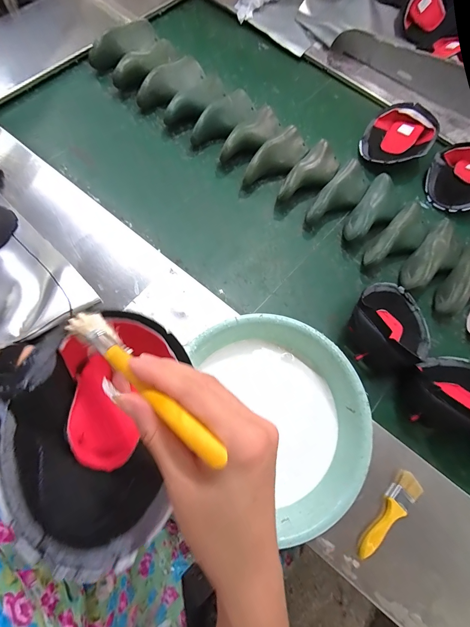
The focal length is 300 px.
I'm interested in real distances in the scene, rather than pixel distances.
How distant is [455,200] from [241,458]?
2.944 feet

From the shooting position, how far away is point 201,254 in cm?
65.9

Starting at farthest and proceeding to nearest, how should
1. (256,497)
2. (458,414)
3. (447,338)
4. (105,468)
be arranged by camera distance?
(447,338)
(458,414)
(105,468)
(256,497)

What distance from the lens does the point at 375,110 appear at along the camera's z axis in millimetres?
827

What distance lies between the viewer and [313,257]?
0.692m

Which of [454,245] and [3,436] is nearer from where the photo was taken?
[3,436]

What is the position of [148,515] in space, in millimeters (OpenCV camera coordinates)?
(-69, 161, 238)

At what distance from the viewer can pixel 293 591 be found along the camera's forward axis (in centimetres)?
99.8

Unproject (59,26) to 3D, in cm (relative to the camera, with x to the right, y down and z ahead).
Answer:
(-48.6, -79.1, 82.4)

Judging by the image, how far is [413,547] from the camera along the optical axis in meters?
0.488

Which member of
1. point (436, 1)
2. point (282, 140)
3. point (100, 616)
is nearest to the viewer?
point (100, 616)

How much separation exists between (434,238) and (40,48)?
1.091 meters

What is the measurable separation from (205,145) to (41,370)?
2.432 feet

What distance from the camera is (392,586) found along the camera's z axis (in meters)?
0.469

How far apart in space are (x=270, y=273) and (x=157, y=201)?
0.314 m

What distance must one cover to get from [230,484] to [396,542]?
52.4 cm

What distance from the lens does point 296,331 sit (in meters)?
0.491

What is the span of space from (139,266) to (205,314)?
0.170 metres

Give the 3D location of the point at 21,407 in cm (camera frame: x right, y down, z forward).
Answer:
(-16.2, 7.1, 22.6)

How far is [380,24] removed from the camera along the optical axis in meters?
0.989

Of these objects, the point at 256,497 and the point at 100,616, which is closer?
the point at 256,497

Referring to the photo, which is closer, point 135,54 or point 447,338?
point 447,338

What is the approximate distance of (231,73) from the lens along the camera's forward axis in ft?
2.836
